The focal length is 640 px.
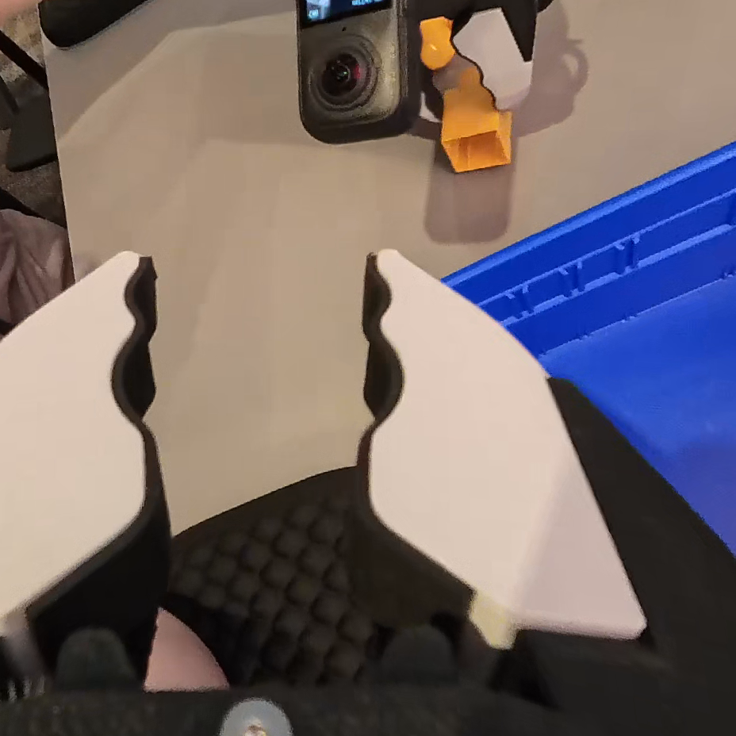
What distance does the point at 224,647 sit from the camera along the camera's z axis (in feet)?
1.13

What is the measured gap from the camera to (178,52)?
500 millimetres

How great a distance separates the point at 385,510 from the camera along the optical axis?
77 millimetres

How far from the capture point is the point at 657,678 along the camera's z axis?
67 millimetres

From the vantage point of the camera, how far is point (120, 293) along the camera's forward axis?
4.19 inches

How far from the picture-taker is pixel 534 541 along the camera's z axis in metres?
0.08
